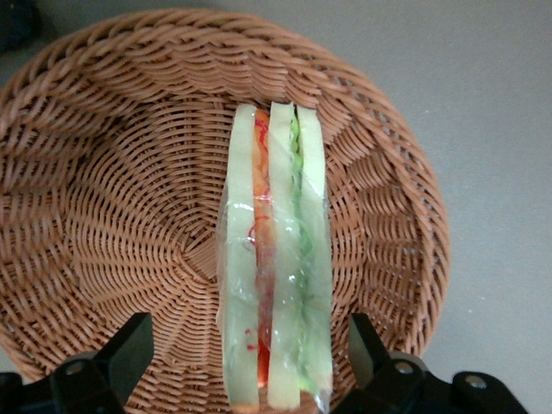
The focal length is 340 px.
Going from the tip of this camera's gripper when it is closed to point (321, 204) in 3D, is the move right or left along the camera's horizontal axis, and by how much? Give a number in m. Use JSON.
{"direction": "right", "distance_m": 0.033}

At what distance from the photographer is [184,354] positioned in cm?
26.9

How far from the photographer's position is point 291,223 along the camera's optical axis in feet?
0.513

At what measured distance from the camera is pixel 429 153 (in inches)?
9.00

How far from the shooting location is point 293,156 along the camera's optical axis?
17.2 cm

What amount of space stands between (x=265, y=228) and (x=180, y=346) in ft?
0.551

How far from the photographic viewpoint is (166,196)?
22.6 centimetres

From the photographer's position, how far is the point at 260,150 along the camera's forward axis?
0.559 feet

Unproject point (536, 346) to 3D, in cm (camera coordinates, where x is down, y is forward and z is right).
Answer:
(11.0, 27.1, 21.1)

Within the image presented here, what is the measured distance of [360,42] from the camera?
0.688 ft

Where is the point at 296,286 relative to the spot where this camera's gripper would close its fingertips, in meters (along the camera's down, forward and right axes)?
(-0.020, -0.021, 0.020)

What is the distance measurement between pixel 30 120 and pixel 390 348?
255 mm

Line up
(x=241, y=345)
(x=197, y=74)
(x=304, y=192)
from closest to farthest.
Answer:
(x=241, y=345) → (x=304, y=192) → (x=197, y=74)

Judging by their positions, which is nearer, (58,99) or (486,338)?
(58,99)

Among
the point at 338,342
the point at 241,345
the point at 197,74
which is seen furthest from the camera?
the point at 338,342

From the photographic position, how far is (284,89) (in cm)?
18.6

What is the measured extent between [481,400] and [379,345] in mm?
35

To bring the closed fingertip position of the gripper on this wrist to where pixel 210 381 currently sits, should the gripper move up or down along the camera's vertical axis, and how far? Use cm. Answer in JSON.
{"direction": "down", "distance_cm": 8.8}

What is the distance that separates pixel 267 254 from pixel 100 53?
0.426 feet

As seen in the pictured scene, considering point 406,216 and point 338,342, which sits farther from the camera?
point 338,342

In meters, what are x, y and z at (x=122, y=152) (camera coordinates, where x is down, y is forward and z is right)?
(-0.040, 0.222, -0.104)

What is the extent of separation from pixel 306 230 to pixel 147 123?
13.4cm

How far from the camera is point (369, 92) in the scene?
0.164 m

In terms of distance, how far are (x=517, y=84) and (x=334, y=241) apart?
15.6cm

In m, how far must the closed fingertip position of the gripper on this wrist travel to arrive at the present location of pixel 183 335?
0.128

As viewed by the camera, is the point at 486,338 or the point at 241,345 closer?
the point at 241,345

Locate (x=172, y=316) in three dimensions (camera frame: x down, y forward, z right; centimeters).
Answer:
(8.0, 25.7, -8.2)
